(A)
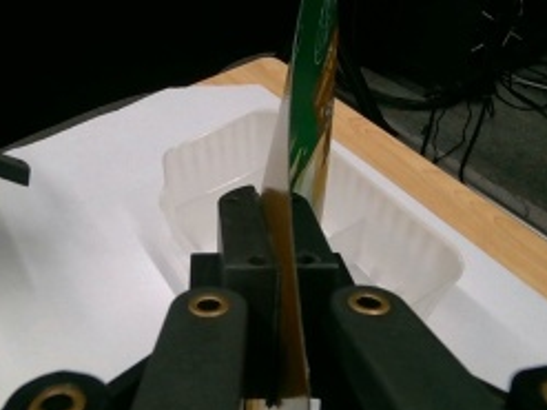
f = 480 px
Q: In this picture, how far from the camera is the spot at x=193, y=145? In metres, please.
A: 0.43 m
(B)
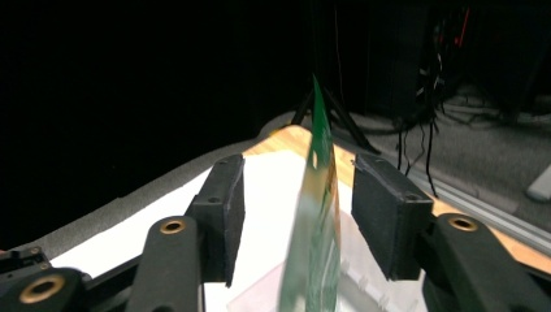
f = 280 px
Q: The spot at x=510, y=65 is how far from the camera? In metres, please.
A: 1.34 m
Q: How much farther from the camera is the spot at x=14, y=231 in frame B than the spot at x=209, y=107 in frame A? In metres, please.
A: 0.45 m
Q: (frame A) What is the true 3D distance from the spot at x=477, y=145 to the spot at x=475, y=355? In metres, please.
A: 1.37 m
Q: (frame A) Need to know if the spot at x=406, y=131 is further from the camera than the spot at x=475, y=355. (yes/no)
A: yes
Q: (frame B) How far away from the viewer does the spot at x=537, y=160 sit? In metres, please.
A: 1.27 m
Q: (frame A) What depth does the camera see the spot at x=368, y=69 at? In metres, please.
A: 2.00 m
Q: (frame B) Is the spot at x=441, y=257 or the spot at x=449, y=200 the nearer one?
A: the spot at x=441, y=257
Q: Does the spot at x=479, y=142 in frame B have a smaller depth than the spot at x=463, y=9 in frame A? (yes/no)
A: yes
